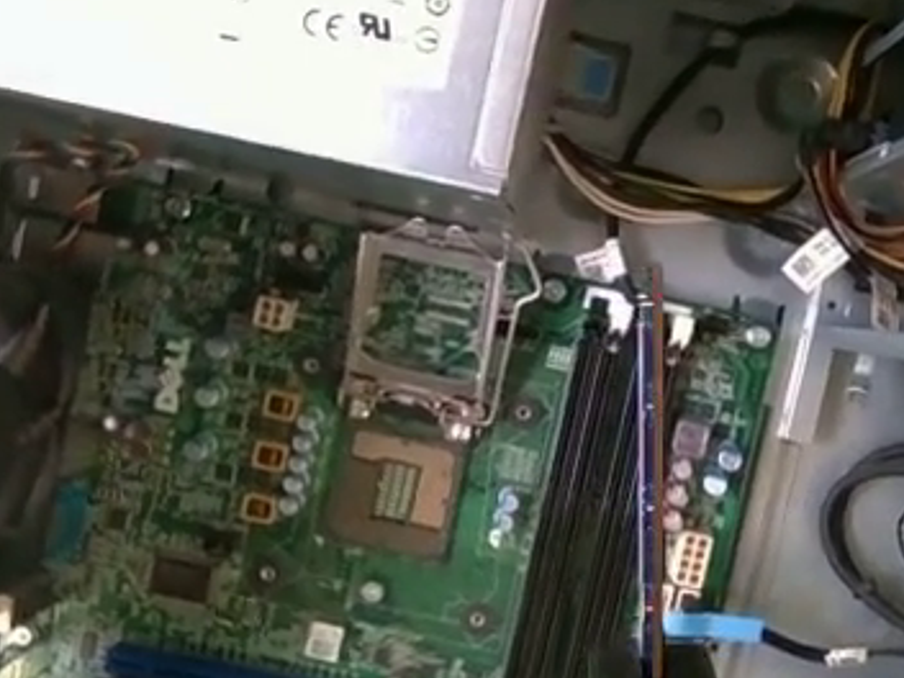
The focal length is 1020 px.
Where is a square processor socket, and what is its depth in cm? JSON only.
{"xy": [394, 484], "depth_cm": 35.5}
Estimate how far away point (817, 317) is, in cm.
36.1
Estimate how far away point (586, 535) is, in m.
0.353
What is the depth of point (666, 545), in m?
0.352
